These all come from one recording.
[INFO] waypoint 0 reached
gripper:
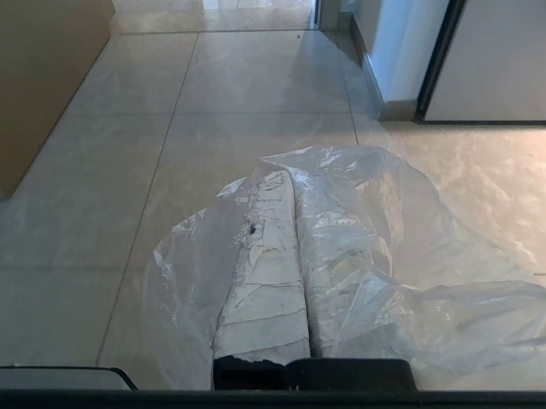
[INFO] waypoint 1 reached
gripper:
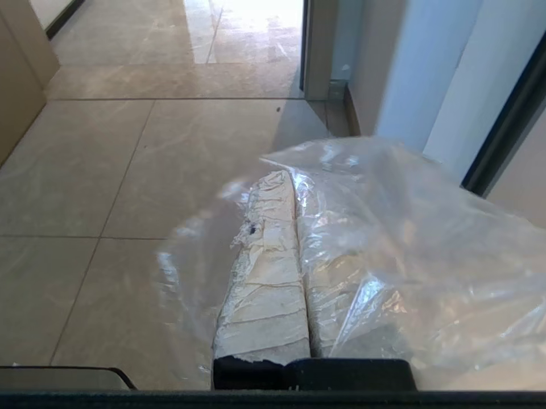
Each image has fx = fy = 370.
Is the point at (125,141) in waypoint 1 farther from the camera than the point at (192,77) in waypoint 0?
No
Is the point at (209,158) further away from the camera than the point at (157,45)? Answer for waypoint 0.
No
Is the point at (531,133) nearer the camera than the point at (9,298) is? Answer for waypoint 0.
No
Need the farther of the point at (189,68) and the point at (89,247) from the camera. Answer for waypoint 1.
point at (189,68)
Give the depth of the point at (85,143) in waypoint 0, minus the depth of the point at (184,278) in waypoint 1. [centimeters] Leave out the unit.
32.2
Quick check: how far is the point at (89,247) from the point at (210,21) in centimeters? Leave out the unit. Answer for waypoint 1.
129.7
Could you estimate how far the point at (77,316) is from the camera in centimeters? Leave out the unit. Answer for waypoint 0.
79.0
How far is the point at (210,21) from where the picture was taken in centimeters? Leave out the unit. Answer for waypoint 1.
173.9
